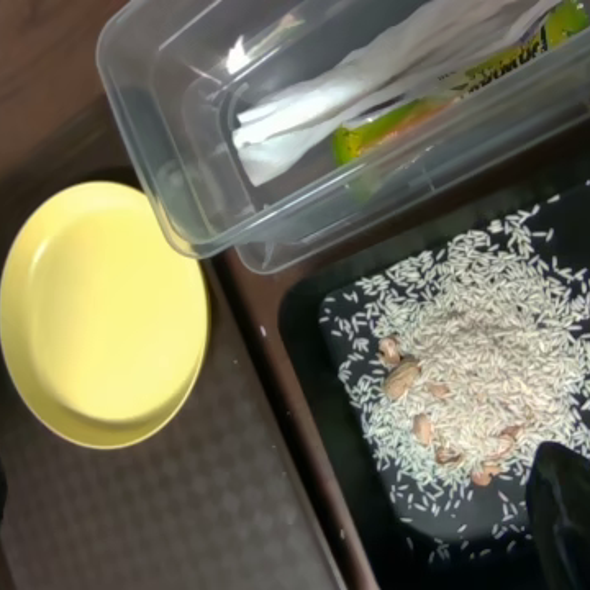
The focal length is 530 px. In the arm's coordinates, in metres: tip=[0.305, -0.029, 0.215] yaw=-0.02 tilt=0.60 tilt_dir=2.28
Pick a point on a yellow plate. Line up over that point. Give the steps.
Yellow plate: at (102, 297)
Going straight down, the gripper lands at: (425, 358)
Offset right in the image ≈ -0.226 m
Offset up in the image ≈ 0.032 m
Image right, in the arm's axes = (cos(yaw), sin(yaw)) = (cos(-0.02), sin(-0.02)) = (1.000, -0.020)
Image up, in the arm's axes = (-sin(yaw), cos(yaw)) = (0.020, 1.000)
Move = offset right · image right + offset up · image up = -0.226 · (1.000, -0.020) + 0.032 · (0.020, 1.000) = (-0.225, 0.037) m
Target = tip + move = (0.305, -0.029) + (-0.225, 0.037) = (0.080, 0.008) m
Distance to move = √((-0.225)² + 0.037²) = 0.228 m
Lined up before the move (within 0.02 m)? 0.228 ≥ 0.02, so no
